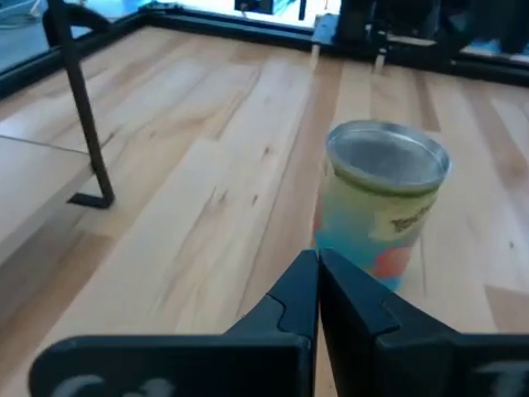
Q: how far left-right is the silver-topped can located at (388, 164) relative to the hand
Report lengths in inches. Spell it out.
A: two inches right
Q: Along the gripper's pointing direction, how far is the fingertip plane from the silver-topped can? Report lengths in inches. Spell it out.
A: four inches
